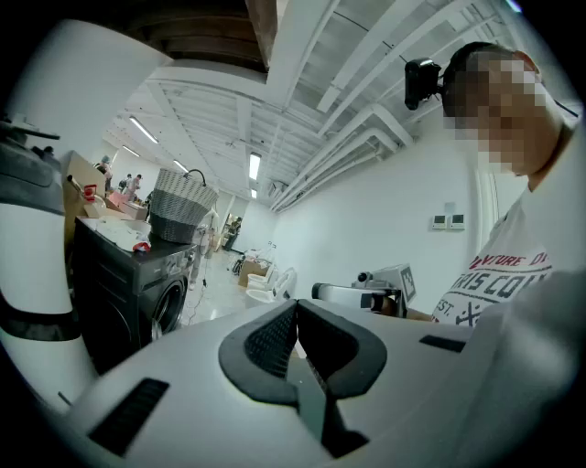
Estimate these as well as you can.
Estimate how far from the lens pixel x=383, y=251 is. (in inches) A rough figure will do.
Approximately 39 in.
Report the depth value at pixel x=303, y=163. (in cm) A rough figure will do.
Approximately 247 cm.
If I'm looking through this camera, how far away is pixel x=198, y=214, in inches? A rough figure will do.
Approximately 32 in.
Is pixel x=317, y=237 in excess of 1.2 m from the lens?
Yes.
